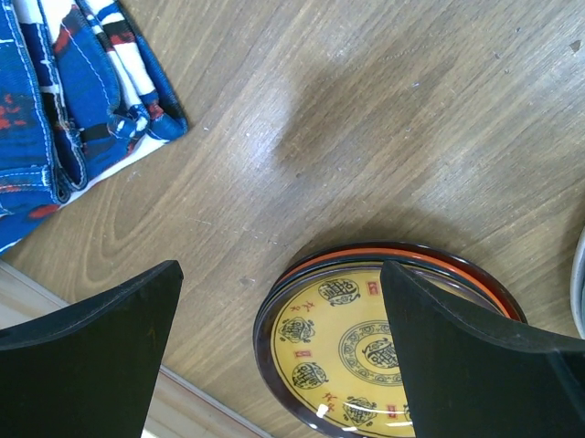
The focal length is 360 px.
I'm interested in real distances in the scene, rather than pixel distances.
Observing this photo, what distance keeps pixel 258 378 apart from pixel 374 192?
0.19 meters

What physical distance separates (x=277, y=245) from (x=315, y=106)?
89mm

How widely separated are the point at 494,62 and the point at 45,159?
23.2 centimetres

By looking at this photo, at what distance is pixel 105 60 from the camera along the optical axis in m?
0.18

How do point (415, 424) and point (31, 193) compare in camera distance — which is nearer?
point (415, 424)

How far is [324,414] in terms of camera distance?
0.805 feet

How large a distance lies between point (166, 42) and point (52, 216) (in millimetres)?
163

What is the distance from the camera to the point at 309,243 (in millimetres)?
220

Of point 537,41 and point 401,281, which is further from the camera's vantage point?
point 537,41

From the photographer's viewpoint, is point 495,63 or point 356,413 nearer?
point 495,63

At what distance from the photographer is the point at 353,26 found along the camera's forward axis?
161 millimetres

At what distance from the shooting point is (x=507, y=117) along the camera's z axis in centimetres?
16.3

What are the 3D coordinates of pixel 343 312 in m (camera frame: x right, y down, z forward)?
(0.028, 0.052, 0.210)

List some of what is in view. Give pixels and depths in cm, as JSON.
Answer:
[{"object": "plate", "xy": [338, 338], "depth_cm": 22.0}]

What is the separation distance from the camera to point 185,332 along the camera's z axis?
0.946 ft

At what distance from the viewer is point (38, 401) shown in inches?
2.67

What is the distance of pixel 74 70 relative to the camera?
0.628 ft

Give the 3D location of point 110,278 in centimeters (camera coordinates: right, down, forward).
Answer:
(-14.5, 4.3, 27.9)
